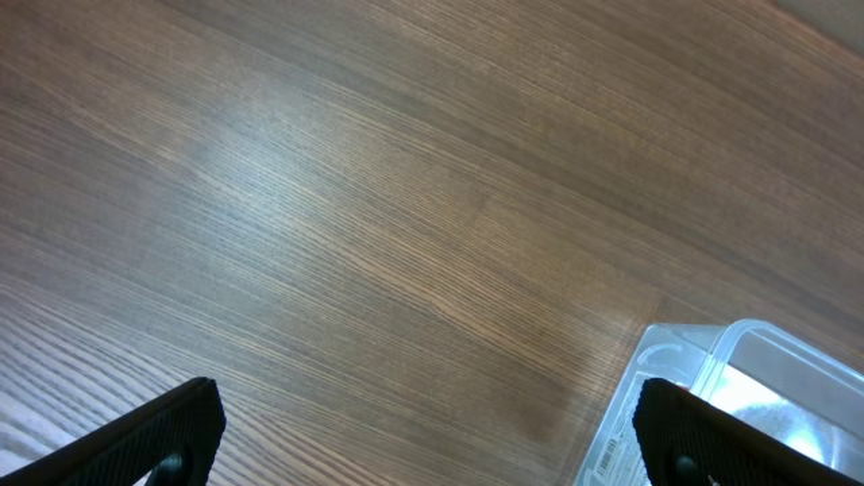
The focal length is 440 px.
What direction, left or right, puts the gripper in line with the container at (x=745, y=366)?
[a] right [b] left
[a] right
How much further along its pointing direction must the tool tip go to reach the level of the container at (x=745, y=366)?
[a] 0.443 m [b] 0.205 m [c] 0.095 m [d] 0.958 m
[b] 0.205 m
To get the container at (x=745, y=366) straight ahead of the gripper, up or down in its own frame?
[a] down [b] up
[a] down
